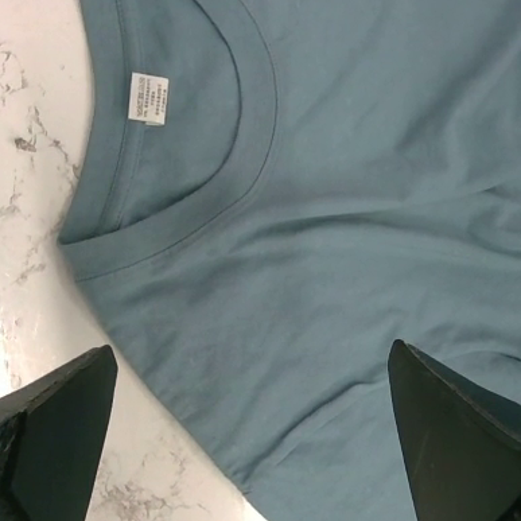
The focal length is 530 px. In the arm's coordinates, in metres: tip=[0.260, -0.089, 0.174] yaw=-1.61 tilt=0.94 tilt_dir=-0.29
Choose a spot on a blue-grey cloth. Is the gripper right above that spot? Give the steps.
Blue-grey cloth: pixel (423, 154)
Going straight down, the gripper lands at: (160, 327)
Error right in the image ≈ 0.179 m
Error up in the image ≈ 0.115 m
Image right, in the arm's axes = (cos(yaw), sin(yaw)) = (cos(-1.61), sin(-1.61)) = (-0.039, -0.999)
Image up, in the arm's axes = (-sin(yaw), cos(yaw)) = (0.999, -0.039)
Move = error right × image right + error up × image up = 0.179 × (-0.039, -0.999) + 0.115 × (0.999, -0.039) = (0.108, -0.183) m
Goal = tip + move = (0.260, -0.089) + (0.108, -0.183) = (0.368, -0.272) m
Length of the move = √(0.108² + (-0.183)²) = 0.212 m
Lined up (within 0.02 m)? 0.212 ≥ 0.02, so no
